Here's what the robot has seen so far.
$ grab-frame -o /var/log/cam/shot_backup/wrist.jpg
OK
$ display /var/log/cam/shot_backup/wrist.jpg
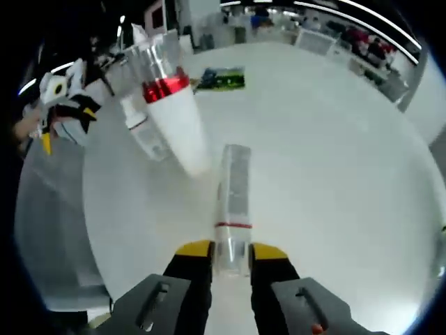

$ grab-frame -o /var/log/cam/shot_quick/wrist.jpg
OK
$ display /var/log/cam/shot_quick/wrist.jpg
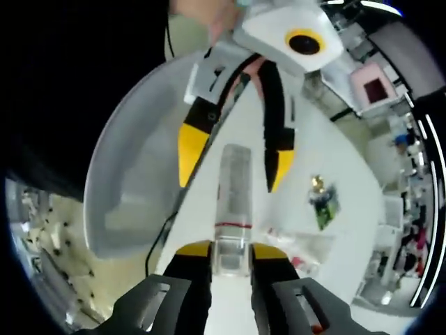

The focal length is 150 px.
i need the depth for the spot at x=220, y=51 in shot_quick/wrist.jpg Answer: 8.7cm.
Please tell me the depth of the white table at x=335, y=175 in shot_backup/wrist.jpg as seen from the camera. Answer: 18.0cm.
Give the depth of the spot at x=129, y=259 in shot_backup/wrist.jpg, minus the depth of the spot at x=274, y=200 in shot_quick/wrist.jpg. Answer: -24.3cm.
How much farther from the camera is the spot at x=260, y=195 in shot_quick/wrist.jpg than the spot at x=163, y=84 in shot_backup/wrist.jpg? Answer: 28.7cm.
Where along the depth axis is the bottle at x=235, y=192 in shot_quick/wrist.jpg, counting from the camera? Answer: 12.0cm.
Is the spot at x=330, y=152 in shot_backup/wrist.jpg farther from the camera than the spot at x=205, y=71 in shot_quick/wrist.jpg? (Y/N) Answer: Y.
